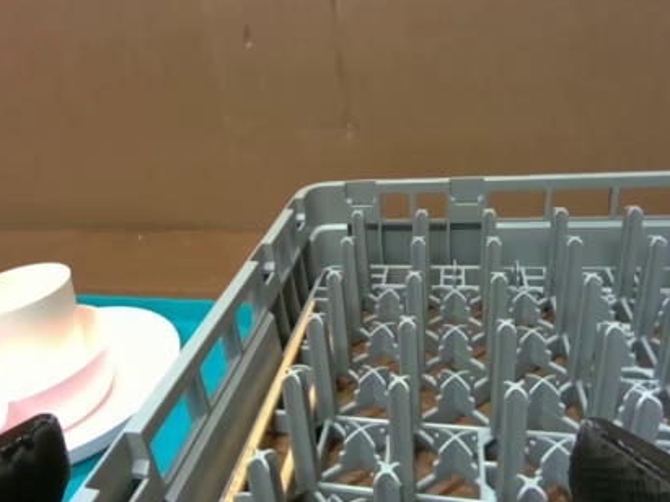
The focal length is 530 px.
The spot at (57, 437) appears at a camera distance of 9.2 cm.
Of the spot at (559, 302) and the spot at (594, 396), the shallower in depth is the spot at (594, 396).
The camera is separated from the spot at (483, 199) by 46.7 cm.
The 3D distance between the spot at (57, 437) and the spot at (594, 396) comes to 28.2 cm.
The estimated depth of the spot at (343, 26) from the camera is 53.8 cm.
